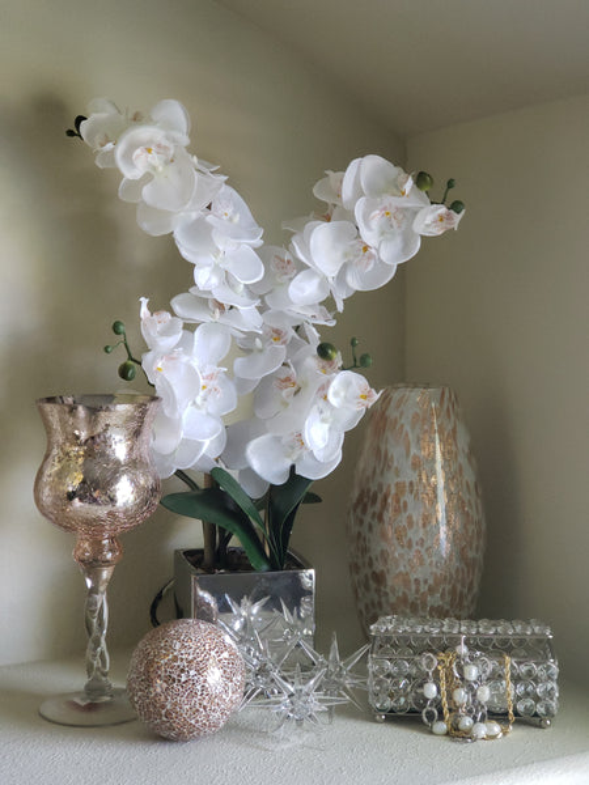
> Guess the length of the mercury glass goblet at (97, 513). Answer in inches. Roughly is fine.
about 11 inches
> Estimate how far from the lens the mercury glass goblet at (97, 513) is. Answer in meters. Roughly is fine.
about 1.26 meters
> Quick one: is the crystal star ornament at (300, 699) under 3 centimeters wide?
no
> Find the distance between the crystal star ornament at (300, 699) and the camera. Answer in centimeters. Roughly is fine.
about 125 centimeters
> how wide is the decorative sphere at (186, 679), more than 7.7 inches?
no
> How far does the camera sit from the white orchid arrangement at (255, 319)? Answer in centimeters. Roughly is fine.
about 133 centimeters
